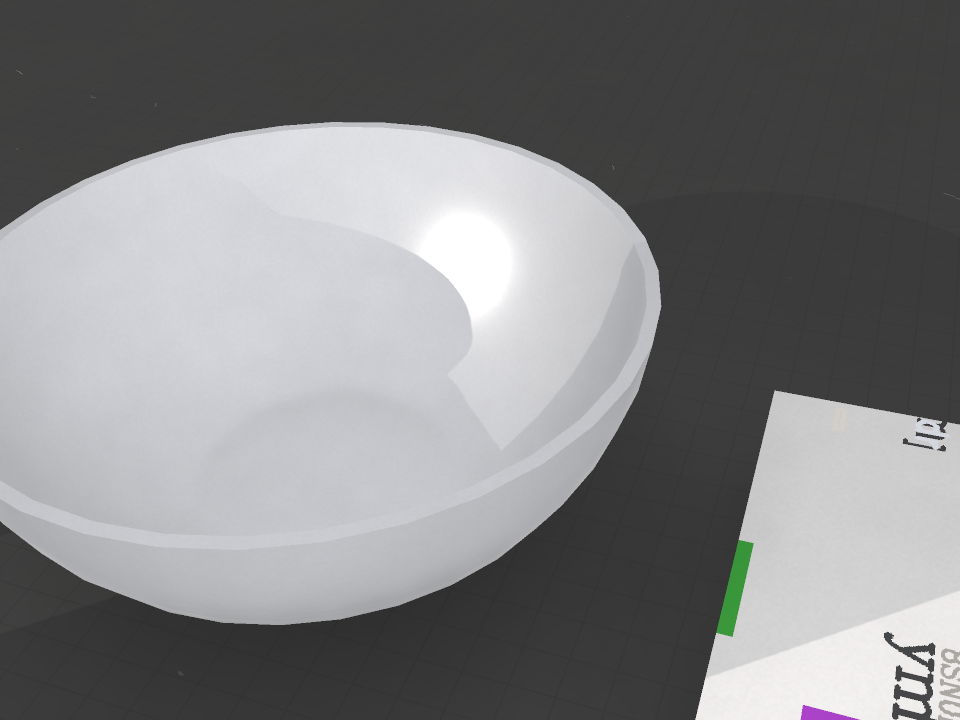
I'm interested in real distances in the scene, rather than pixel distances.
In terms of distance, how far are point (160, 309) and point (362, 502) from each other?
80mm

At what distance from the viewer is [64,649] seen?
246 millimetres

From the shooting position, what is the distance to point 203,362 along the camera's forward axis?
0.306 m

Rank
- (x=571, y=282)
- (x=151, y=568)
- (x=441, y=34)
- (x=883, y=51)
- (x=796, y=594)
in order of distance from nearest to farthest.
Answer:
(x=151, y=568) < (x=796, y=594) < (x=571, y=282) < (x=883, y=51) < (x=441, y=34)

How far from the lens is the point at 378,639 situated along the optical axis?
0.805 feet

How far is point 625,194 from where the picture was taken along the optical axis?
0.394 meters

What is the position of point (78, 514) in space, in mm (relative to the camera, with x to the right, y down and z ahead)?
(-88, 34, 251)

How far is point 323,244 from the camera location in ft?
1.044

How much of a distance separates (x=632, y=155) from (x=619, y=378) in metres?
0.216

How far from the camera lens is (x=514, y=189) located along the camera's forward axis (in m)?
0.297

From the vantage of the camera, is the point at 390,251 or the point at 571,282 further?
the point at 390,251

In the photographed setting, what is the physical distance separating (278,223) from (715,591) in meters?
0.154

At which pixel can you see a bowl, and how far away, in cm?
(312, 365), 31.3 cm

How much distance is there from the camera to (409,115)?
45.0 centimetres

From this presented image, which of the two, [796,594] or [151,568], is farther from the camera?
[796,594]

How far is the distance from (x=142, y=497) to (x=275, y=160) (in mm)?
99

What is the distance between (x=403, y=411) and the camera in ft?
0.982

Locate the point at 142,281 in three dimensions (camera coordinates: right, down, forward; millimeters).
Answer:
(-89, -21, 301)
